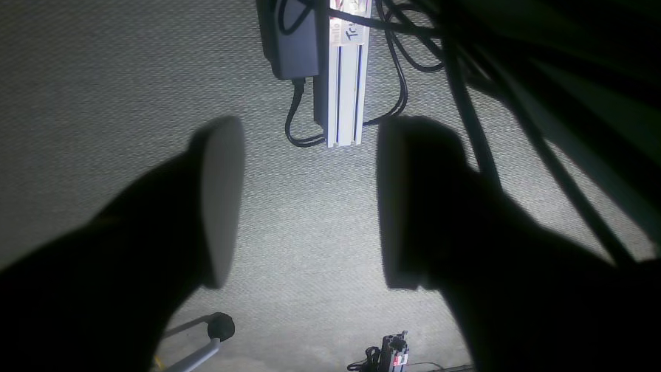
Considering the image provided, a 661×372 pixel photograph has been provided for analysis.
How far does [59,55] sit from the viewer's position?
0.555m

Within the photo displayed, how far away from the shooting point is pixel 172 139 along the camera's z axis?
2.231 feet

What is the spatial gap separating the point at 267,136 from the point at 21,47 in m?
0.377

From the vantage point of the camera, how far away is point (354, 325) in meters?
1.200

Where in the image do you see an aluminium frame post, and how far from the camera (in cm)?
(348,69), 58.0 cm

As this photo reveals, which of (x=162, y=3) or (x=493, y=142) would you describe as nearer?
(x=162, y=3)

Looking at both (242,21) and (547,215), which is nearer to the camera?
(242,21)

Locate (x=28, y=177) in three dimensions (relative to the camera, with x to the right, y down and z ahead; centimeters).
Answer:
(-52.9, -1.5, 68.8)

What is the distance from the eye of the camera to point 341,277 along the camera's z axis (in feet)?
3.386

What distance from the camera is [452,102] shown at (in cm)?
71.4

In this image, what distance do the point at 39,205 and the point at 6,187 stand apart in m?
0.061

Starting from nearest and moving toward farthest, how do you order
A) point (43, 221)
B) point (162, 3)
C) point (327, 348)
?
1. point (162, 3)
2. point (43, 221)
3. point (327, 348)

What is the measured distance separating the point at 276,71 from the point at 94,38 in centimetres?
25.9

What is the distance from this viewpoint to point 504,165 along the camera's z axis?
33.24 inches

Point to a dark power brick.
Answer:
[286,3]

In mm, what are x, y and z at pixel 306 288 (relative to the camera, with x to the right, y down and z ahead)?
(-61, 262, 1041)

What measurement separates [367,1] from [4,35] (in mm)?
498

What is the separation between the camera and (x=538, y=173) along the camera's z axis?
0.870 meters

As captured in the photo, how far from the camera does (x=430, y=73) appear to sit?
66.8cm
